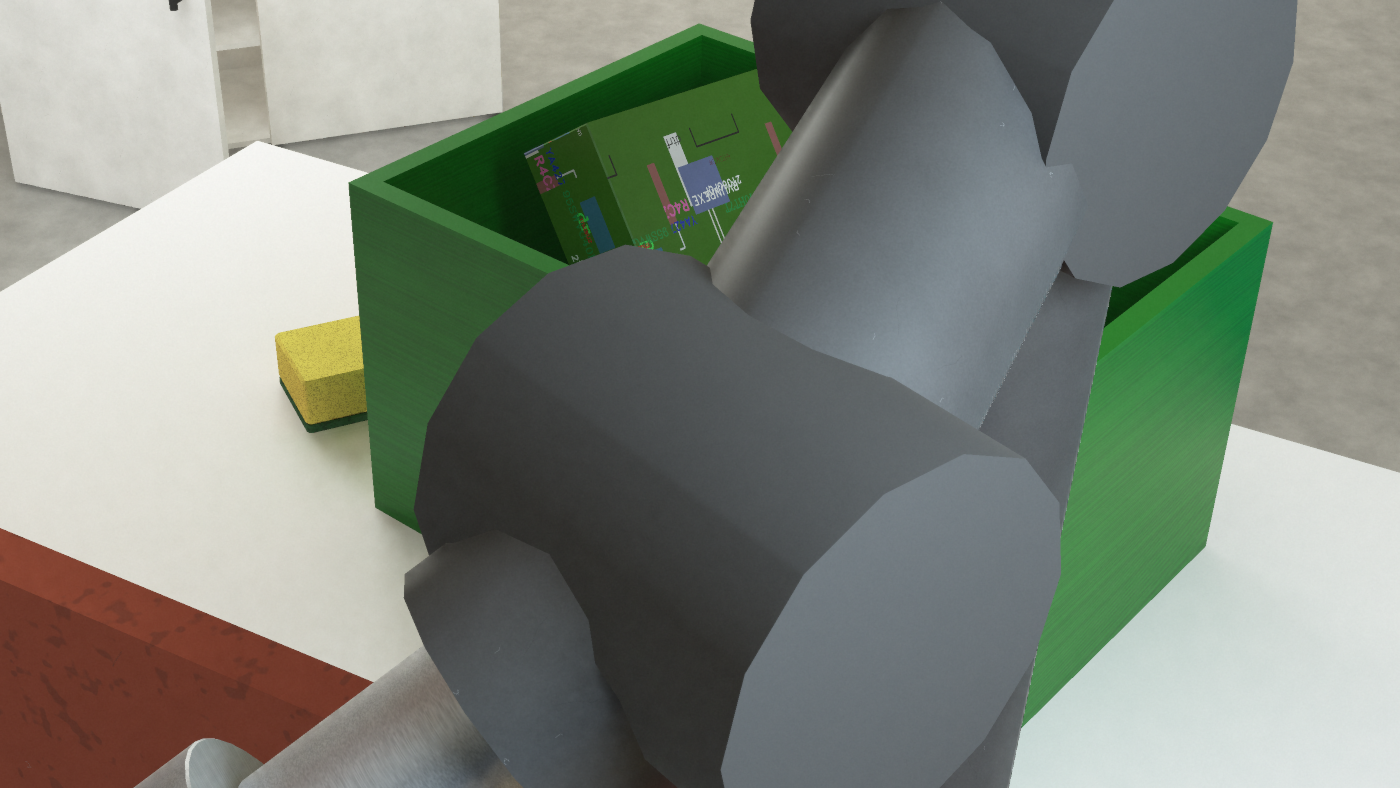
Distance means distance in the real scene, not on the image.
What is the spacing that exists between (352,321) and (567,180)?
27.6cm

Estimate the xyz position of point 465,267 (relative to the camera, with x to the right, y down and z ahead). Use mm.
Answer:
(-123, -66, 1035)

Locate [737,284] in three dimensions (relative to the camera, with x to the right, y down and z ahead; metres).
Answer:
(0.009, -0.027, 0.491)

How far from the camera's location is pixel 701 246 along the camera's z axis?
1.10 m

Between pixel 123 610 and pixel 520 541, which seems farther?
pixel 123 610

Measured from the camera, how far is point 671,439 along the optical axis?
1.451ft

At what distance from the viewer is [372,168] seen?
3.02 metres

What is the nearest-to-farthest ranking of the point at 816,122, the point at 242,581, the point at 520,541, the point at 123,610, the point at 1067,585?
the point at 520,541, the point at 816,122, the point at 123,610, the point at 1067,585, the point at 242,581

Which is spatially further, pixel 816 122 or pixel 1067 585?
pixel 1067 585

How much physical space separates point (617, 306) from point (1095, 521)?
1.933 feet

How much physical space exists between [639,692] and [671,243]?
2.172 ft

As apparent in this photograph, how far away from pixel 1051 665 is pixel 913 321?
0.60 metres

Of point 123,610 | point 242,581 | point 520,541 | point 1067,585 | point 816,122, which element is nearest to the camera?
point 520,541

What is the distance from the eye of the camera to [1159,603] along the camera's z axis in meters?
1.13

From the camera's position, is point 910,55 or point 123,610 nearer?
point 910,55

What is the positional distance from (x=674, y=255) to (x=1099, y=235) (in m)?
0.13

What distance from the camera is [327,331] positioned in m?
1.28

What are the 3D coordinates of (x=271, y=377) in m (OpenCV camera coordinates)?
(-0.285, -0.011, 1.309)

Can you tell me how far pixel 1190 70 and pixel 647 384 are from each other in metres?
0.20

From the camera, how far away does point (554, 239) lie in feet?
3.97

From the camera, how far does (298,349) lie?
126.6cm

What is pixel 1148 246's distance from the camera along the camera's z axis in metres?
0.57

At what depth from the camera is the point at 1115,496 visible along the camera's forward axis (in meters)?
1.02
